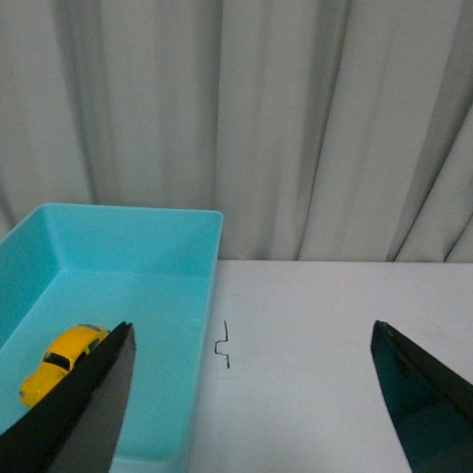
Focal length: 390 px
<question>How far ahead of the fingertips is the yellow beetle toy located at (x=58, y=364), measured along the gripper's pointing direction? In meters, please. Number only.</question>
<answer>0.182</answer>
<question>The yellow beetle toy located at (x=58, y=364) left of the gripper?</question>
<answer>Yes.</answer>
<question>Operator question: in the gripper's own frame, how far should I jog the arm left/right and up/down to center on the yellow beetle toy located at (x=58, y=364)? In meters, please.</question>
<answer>left by 0.150, down by 0.211</answer>
